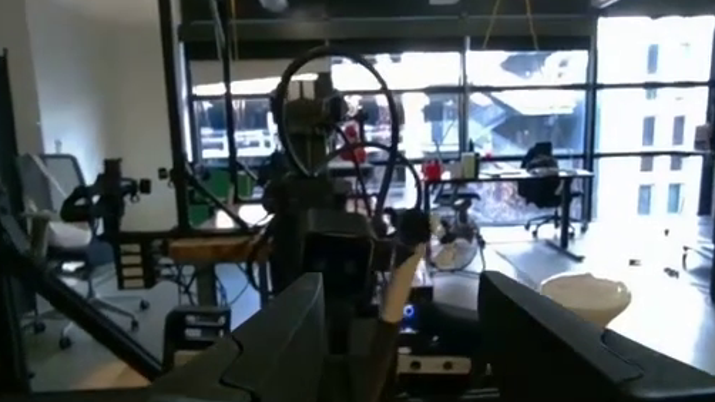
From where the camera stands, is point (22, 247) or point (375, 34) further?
point (375, 34)

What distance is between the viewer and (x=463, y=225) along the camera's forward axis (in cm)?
416.9

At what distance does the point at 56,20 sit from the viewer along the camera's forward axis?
331.5cm

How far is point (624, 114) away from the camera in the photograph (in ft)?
14.710

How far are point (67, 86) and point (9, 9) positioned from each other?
0.551 meters

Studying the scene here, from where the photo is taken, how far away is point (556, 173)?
14.391 ft

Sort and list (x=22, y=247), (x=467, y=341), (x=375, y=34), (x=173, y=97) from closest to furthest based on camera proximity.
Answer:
(x=467, y=341) → (x=22, y=247) → (x=173, y=97) → (x=375, y=34)

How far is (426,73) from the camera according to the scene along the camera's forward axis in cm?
440.6

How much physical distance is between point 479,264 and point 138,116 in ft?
10.267

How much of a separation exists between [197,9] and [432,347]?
13.983 ft

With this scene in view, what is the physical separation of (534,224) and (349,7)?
2.728 metres

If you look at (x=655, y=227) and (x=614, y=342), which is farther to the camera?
(x=655, y=227)

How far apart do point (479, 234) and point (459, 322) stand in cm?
419.9

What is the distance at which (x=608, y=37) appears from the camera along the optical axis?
438.5cm

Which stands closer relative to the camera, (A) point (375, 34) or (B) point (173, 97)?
(B) point (173, 97)

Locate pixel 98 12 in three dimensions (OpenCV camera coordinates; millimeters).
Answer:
(-1981, -1445, 3607)

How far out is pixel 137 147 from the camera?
382.1cm

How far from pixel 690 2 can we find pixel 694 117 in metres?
1.065

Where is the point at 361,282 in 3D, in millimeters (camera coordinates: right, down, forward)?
(2, 50, 280)

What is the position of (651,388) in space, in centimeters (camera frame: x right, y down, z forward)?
(3.7, 2.4, 5.7)

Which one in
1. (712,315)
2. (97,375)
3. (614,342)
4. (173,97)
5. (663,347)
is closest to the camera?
(614,342)

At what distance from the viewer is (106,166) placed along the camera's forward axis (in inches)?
67.44

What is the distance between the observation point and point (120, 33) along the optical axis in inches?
147.48
